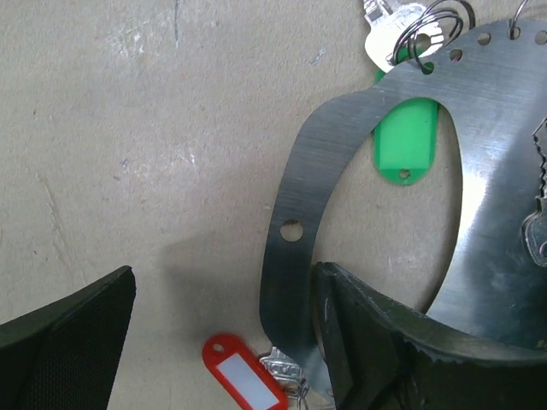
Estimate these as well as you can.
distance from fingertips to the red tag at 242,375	2.2 in
